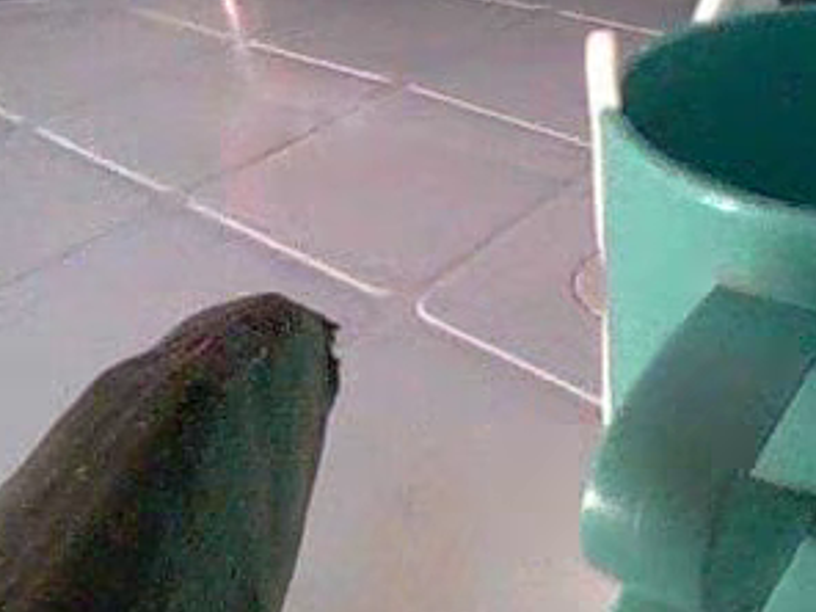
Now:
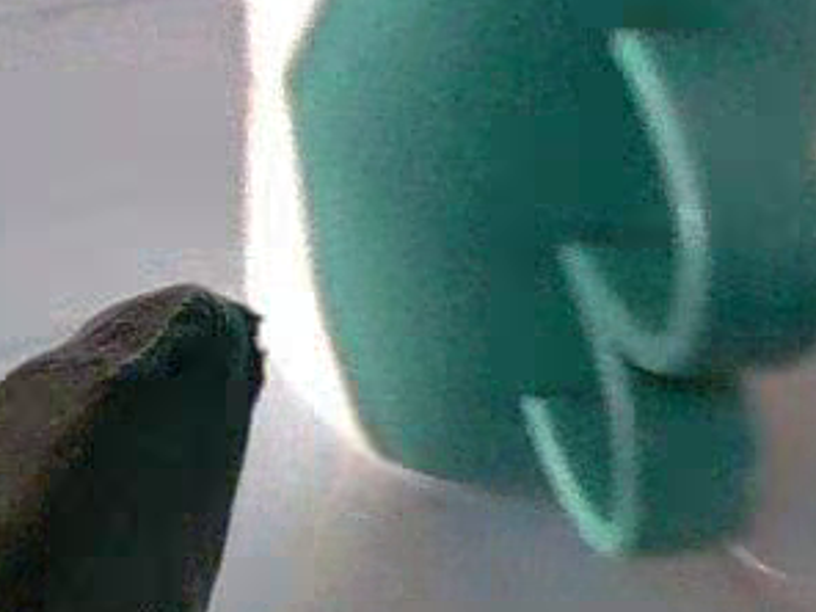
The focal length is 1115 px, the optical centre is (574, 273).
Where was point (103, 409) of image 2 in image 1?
on the gripper
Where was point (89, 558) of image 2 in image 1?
on the gripper
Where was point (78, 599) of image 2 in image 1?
on the gripper
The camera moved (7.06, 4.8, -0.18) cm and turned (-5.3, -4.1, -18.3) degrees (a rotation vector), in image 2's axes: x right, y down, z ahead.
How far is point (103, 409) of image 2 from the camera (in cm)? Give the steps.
Same point in image 1: it moves with the camera, so can't triangulate
Depth ~ 7.2 cm
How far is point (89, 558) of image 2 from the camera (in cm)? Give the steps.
Same point in image 1: it moves with the camera, so can't triangulate
Depth ~ 6.8 cm
